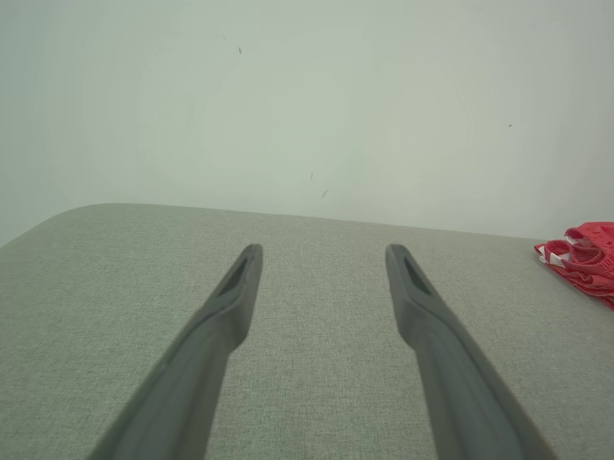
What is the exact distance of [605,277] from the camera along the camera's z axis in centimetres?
35.9

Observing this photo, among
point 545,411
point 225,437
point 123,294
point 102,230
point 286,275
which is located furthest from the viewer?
point 102,230

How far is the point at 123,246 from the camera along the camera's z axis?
0.37 m

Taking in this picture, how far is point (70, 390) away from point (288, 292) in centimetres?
19.2

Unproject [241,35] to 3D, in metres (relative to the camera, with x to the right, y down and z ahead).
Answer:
(-0.108, -0.327, 0.523)

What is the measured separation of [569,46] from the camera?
56.4 cm

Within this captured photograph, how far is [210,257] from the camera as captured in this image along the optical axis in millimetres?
367

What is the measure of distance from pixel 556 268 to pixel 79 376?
0.59 m

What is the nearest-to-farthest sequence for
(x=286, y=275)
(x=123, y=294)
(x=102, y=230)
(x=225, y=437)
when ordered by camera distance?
1. (x=225, y=437)
2. (x=123, y=294)
3. (x=286, y=275)
4. (x=102, y=230)

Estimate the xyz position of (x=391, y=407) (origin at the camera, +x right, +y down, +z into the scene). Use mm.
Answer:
(66, 138, 227)

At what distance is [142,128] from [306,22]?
1.135 feet

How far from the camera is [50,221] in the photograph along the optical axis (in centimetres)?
41.5

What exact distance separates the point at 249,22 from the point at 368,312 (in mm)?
502

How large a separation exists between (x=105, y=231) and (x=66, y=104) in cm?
31.0

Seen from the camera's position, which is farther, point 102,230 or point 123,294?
point 102,230

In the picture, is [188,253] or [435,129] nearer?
[188,253]

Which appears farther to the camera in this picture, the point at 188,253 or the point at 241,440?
the point at 188,253

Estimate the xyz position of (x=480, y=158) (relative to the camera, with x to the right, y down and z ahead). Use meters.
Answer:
(0.377, -0.157, 0.647)

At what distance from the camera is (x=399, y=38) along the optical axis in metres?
0.55

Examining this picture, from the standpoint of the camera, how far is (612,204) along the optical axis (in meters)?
0.72

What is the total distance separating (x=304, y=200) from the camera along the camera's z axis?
65.9cm

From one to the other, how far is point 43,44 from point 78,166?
0.20m

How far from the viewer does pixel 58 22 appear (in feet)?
1.60
